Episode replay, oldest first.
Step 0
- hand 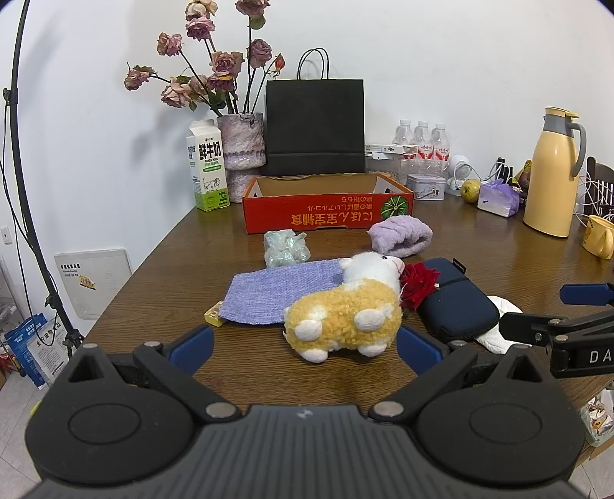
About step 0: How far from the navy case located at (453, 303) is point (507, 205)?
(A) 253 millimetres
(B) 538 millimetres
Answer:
(B) 538 millimetres
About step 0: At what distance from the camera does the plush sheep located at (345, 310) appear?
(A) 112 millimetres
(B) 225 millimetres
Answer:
(B) 225 millimetres
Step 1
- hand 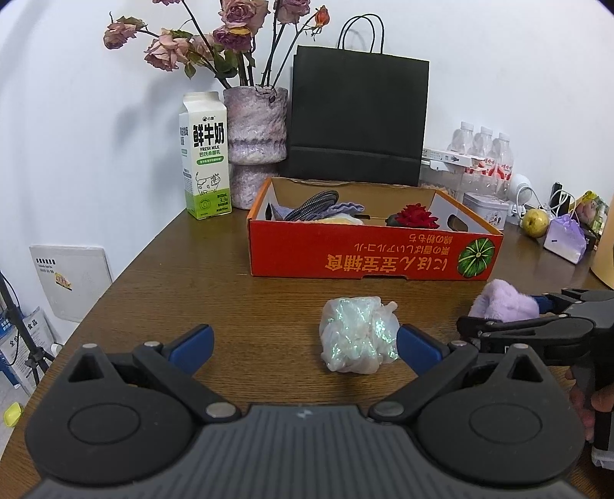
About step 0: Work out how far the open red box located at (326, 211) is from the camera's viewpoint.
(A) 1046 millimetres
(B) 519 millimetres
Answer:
(B) 519 millimetres
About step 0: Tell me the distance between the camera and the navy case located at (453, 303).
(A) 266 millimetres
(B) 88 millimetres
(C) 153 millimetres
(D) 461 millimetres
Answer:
(A) 266 millimetres
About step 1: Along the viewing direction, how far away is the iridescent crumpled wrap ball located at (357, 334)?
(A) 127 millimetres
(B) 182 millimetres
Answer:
(B) 182 millimetres
